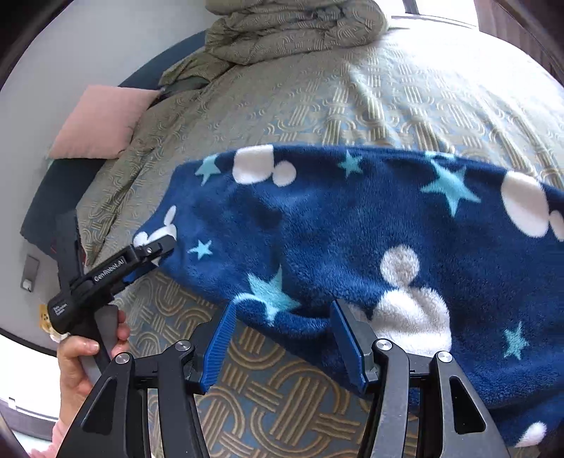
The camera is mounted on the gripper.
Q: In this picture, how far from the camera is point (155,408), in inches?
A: 6.6 inches
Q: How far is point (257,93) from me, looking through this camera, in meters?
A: 0.422 meters
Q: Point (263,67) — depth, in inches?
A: 20.8 inches
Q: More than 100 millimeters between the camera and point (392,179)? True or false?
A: True
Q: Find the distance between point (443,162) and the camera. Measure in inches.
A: 6.0 inches
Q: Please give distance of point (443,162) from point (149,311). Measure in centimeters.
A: 37.7 centimeters
